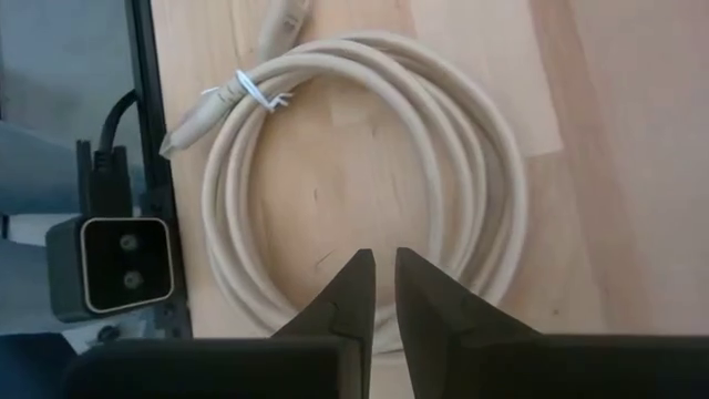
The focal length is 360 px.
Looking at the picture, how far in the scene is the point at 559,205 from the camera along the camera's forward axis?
0.137 m

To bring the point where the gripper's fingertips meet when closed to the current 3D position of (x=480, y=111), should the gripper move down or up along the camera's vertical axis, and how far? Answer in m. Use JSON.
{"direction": "up", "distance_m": 0.053}

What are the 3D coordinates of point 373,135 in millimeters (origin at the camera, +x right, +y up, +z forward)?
(10, 30, 164)

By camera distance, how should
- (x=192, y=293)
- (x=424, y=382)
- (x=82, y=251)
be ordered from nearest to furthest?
(x=424, y=382), (x=82, y=251), (x=192, y=293)

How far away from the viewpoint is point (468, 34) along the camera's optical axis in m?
0.151

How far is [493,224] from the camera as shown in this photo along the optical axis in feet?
0.460

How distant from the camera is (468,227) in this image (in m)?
0.137

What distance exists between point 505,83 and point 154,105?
0.192 meters

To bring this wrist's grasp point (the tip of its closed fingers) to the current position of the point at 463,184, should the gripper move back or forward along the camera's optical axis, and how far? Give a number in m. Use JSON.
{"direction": "forward", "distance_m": 0.029}

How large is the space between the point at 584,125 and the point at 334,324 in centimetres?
12.8

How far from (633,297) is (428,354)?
0.100 meters

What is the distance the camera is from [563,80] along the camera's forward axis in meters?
0.138

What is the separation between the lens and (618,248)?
13.0 centimetres

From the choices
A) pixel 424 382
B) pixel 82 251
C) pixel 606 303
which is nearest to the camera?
pixel 424 382

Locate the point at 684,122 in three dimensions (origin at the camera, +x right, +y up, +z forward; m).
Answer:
(0.117, 0.028, 0.125)

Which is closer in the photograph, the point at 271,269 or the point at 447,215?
the point at 447,215

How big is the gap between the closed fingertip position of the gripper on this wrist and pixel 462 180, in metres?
0.051

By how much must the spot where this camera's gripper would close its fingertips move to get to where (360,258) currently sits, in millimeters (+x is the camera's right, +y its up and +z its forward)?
(-8, 4, -14)

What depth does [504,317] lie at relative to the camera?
2.57 inches

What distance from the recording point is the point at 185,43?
20.6 cm

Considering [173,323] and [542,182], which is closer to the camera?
[542,182]

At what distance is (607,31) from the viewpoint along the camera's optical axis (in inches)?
5.27

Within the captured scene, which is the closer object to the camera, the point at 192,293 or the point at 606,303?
the point at 606,303

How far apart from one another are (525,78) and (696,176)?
0.221 ft

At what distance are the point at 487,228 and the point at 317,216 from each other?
0.077m

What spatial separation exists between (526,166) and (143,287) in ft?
0.601

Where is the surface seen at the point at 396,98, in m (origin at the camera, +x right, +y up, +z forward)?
(0.017, 0.041, 0.140)
